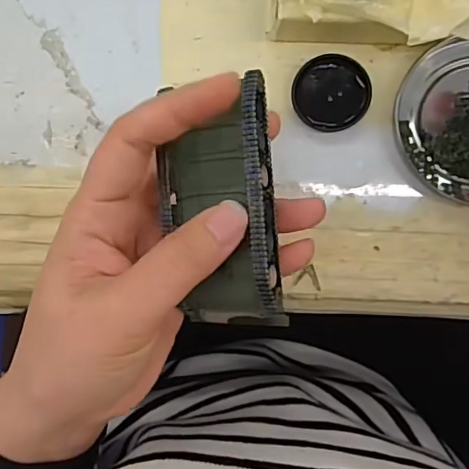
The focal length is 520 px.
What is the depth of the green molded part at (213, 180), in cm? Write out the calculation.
Opposite edges: (247, 71), (270, 324)
Real span: about 10.0 cm
Span in the image = sqrt((270 - 247)^2 + (324 - 71)^2) = 254 px
Distance from the camera = focal length * real span / span in the image = 520 * 10.0 / 254 = 20.5 cm
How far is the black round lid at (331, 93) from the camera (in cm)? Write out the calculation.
Opposite edges: (290, 93), (372, 93)
Real span: about 3.9 cm
Span in the image = 372 - 290 = 82 px
Distance from the camera = focal length * real span / span in the image = 520 * 3.9 / 82 = 24.7 cm
